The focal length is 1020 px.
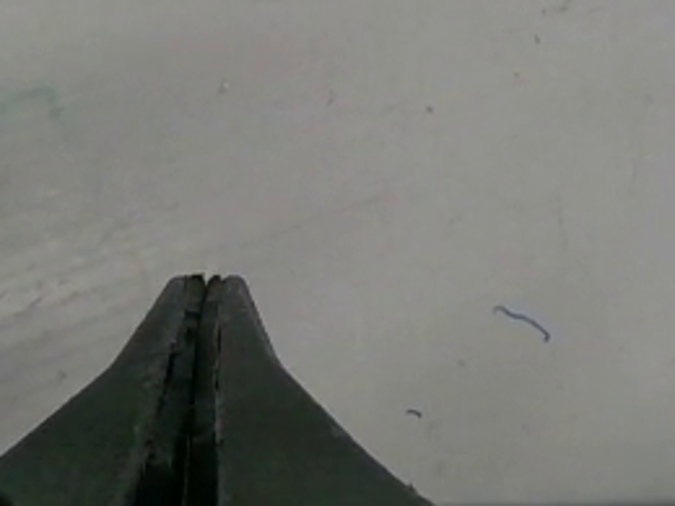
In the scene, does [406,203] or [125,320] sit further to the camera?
[406,203]

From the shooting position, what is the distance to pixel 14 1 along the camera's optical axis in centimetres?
18.8

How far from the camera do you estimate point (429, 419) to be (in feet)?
0.87

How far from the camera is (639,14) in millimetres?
309

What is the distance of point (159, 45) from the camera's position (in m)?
0.21

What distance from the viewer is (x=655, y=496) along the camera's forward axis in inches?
12.89

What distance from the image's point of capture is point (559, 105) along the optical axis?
28.8cm

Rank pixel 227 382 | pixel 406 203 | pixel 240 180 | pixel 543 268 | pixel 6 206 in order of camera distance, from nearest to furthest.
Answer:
pixel 227 382 < pixel 6 206 < pixel 240 180 < pixel 406 203 < pixel 543 268

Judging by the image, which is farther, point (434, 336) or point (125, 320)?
point (434, 336)

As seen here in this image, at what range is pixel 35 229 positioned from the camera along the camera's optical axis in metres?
0.20

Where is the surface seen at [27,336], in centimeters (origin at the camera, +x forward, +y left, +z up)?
(19.6, 6.0, -1.6)

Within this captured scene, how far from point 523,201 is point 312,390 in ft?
0.27

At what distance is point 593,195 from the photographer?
11.79 inches

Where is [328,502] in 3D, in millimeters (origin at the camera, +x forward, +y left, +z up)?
(75, 1, -18)

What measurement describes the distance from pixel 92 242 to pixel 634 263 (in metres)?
0.18

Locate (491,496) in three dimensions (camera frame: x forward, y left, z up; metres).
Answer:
(0.282, -0.040, -0.064)

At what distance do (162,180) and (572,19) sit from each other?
0.461 ft

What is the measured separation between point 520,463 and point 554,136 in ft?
0.30

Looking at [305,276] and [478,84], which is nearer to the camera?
[305,276]

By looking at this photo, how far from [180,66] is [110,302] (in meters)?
0.05

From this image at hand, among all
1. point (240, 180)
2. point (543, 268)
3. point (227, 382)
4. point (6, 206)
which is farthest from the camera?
point (543, 268)

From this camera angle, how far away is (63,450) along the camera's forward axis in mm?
86

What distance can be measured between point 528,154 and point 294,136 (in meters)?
0.08
